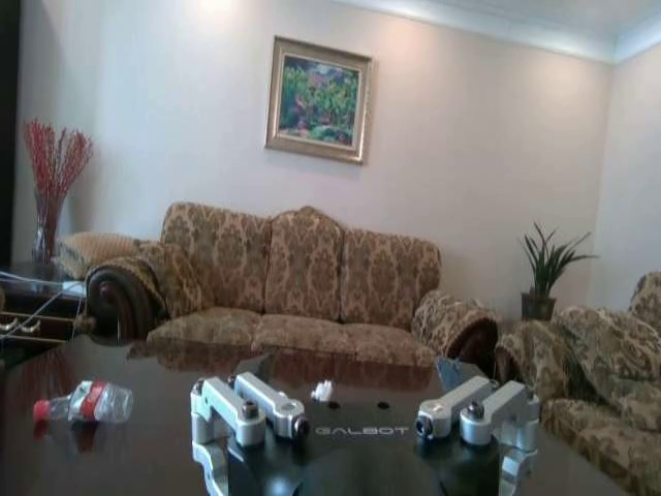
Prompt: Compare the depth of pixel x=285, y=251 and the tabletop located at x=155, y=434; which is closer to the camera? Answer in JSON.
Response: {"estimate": "tabletop located at x=155, y=434"}

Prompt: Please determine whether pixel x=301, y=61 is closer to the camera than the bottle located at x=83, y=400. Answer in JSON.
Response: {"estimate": false}

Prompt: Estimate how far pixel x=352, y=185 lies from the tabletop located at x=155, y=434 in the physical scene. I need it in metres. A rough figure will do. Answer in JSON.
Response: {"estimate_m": 2.3}

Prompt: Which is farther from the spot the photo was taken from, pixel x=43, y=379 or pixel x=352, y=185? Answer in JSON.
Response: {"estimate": "pixel x=352, y=185"}

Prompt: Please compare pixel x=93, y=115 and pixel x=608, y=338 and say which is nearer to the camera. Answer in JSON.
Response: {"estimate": "pixel x=608, y=338"}

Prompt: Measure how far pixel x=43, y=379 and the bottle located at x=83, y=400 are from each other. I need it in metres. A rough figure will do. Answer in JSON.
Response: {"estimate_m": 0.3}

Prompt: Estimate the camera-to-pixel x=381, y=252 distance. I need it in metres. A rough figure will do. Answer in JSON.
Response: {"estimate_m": 2.6}

